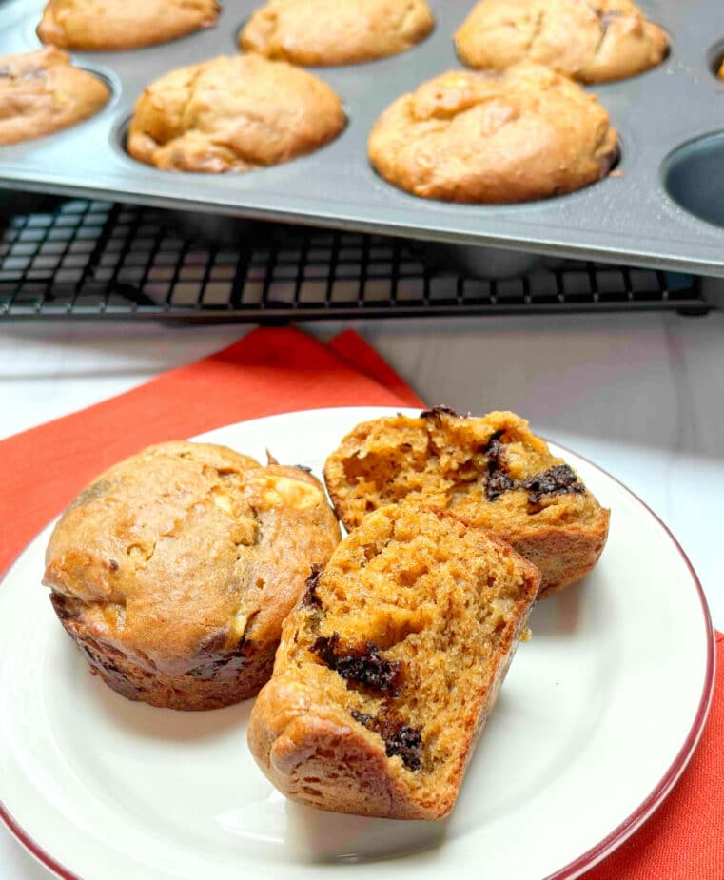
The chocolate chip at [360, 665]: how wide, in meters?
0.010 m
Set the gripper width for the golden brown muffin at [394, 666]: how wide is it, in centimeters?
4.6 cm
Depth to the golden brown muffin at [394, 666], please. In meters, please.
0.284 m
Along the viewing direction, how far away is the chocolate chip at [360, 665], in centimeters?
28.4 cm
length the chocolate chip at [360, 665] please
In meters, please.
0.019 m
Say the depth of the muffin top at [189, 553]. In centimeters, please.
31.4 cm
